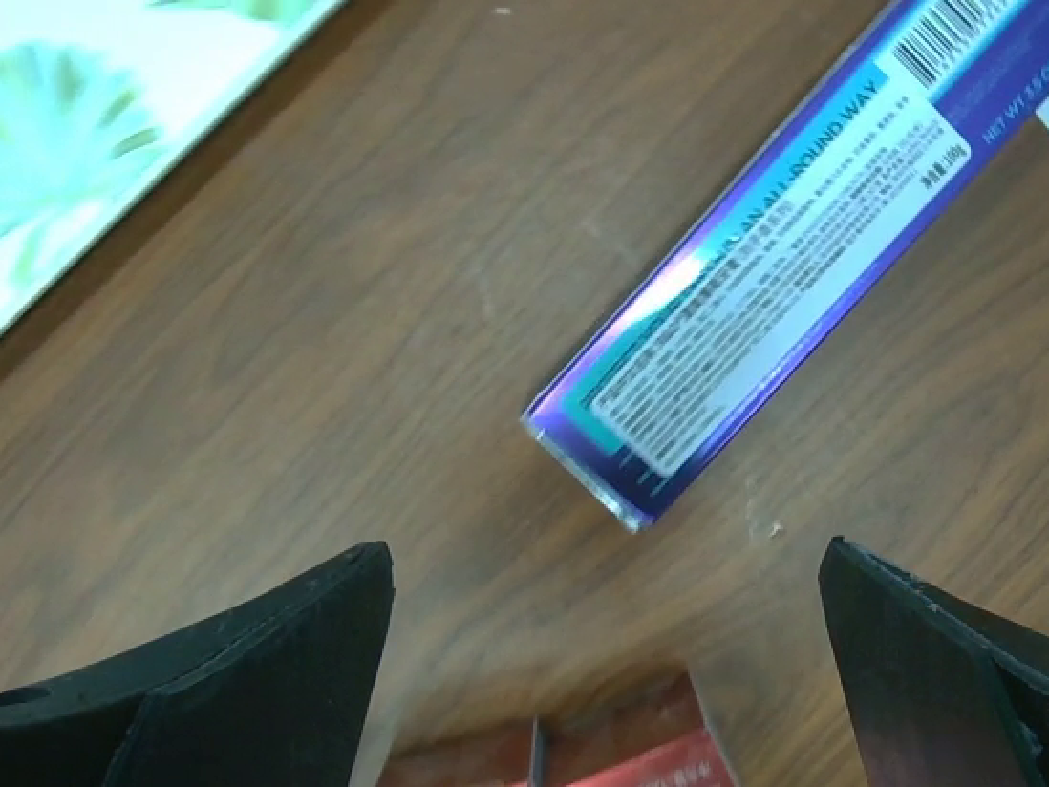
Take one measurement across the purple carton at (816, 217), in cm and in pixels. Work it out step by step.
Actual size: about 4.6 cm
Endpoints: (753, 160), (879, 274)
Size in pixels = sqrt((879 - 753)^2 + (274 - 160)^2) = 170 px
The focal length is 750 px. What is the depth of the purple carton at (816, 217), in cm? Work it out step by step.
Depth = focal length * actual size / size in pixels = 750 * 4.6 / 170 = 20.3 cm
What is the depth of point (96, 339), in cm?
23.7
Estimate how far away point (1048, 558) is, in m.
0.260
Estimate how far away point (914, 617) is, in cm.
10.3
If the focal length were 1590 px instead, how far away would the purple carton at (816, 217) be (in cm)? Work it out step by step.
Depth = focal length * actual size / size in pixels = 1590 * 4.6 / 170 = 43.0 cm
